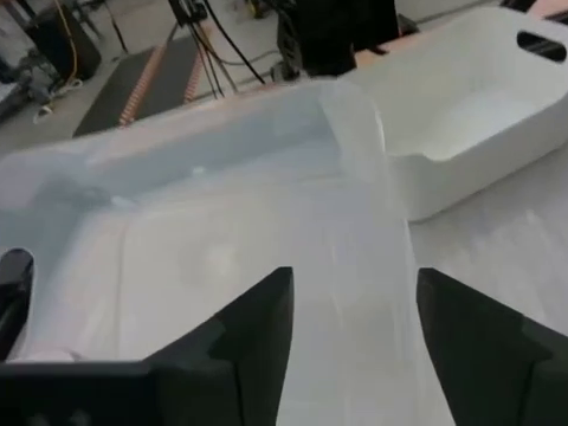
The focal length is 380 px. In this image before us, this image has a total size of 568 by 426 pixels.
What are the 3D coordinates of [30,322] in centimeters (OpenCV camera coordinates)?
(-25.4, 11.0, 40.8)

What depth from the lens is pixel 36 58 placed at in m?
3.805

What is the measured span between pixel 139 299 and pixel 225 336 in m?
0.339

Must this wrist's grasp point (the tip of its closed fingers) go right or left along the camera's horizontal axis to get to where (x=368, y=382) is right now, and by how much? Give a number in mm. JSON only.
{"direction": "right", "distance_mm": 35}

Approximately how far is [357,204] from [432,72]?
0.506 ft

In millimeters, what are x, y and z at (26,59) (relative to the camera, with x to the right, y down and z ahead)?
(-2391, -1433, 3819)

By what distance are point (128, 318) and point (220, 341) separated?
33.5 cm

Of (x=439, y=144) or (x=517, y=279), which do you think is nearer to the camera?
(x=517, y=279)

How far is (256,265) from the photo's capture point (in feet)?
1.151

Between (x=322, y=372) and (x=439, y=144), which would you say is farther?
(x=439, y=144)

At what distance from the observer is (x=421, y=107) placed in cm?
38.5

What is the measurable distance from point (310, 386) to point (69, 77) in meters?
4.244

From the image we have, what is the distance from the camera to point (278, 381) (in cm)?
8.7

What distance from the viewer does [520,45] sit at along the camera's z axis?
0.339m

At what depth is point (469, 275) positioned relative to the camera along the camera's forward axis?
0.267 meters

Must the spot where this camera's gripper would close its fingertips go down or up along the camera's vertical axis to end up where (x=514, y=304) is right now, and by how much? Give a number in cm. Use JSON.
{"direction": "down", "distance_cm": 4.1}

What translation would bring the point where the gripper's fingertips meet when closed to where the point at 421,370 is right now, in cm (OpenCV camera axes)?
(6.8, 8.2, 13.0)

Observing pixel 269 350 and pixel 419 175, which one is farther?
pixel 419 175

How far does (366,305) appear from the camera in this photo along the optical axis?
0.283 meters

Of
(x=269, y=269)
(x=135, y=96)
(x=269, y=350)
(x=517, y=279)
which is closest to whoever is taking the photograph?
(x=269, y=350)

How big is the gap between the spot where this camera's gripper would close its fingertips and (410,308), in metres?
0.182

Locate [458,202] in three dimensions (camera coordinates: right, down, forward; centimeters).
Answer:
(14.9, -0.9, 31.3)

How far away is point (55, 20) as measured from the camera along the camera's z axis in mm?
3452

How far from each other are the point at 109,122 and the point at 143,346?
114.10 inches

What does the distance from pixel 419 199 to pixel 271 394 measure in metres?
0.241

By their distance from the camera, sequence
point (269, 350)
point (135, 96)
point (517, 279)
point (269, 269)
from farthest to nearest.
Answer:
1. point (135, 96)
2. point (269, 269)
3. point (517, 279)
4. point (269, 350)

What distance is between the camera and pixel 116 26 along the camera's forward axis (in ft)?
13.633
